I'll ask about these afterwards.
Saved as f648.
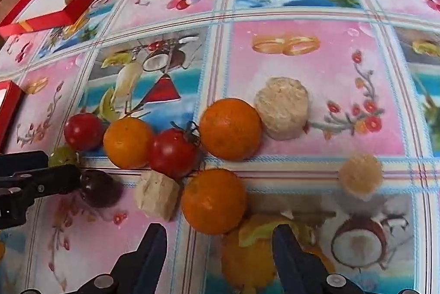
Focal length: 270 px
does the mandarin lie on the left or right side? Left
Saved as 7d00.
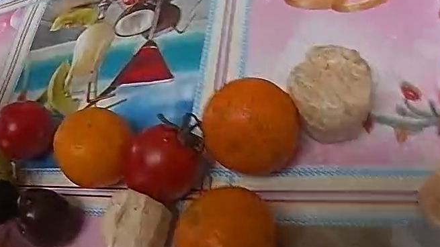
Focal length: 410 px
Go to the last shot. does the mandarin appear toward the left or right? Left
